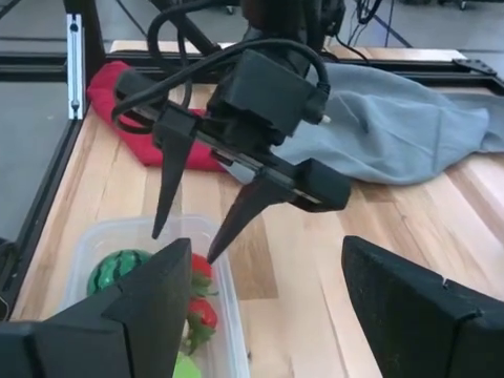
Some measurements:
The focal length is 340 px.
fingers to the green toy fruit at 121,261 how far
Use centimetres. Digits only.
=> 17.6
